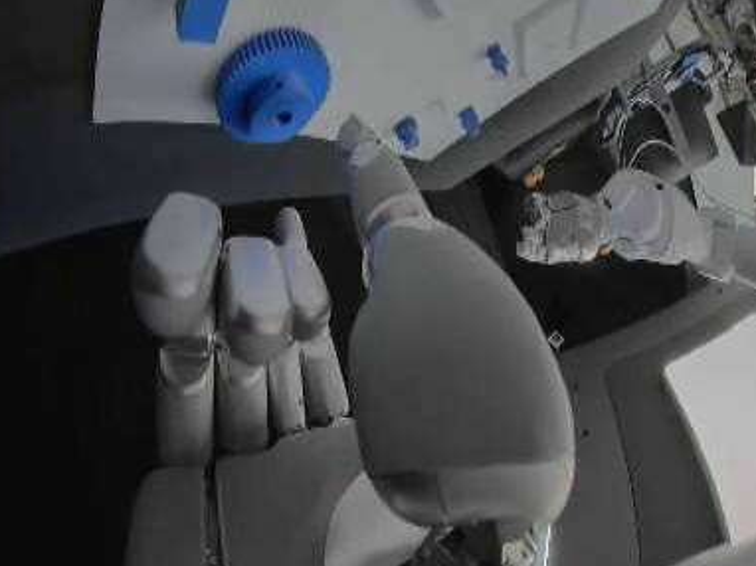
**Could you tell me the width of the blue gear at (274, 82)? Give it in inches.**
My estimate is 2.2 in.

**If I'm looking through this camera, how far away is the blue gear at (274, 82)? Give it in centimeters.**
About 10.7 cm.

